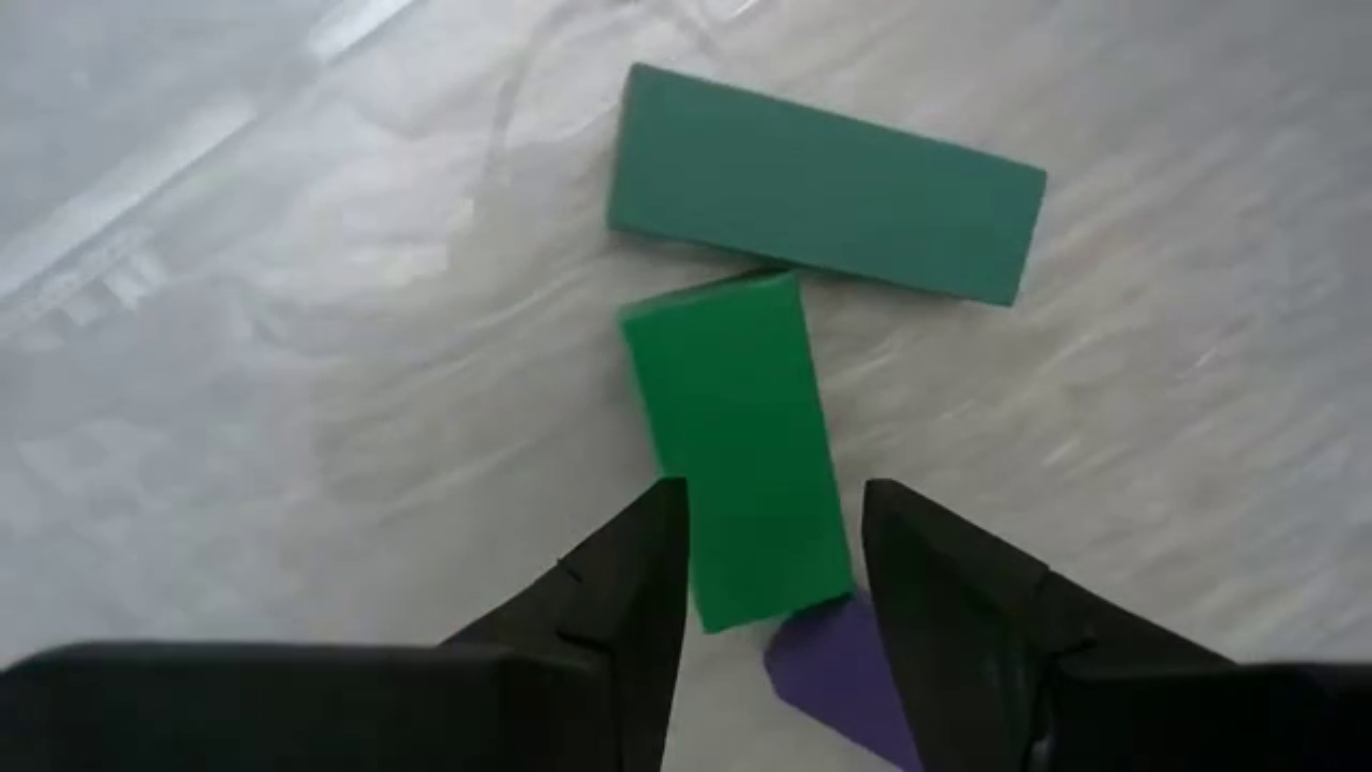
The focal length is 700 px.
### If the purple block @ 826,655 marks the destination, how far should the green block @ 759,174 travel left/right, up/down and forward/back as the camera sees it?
right 0.02 meters, down 0.09 meters, forward 0.02 meters

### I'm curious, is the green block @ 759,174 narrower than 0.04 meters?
yes

